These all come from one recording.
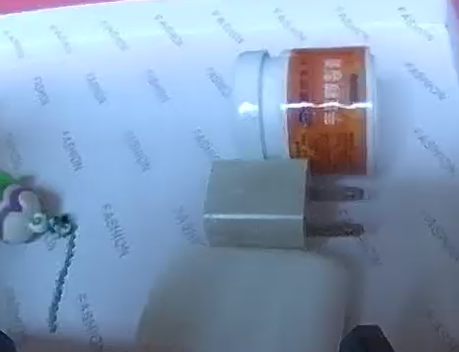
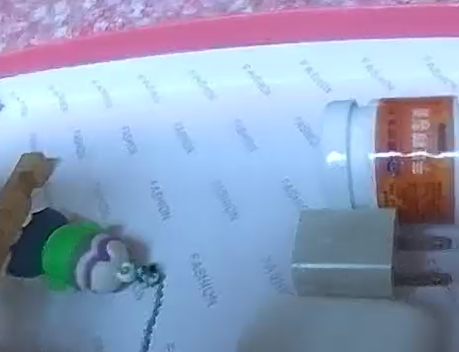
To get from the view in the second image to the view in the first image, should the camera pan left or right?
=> right
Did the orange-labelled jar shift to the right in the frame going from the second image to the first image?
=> no
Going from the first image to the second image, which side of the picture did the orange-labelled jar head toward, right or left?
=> right
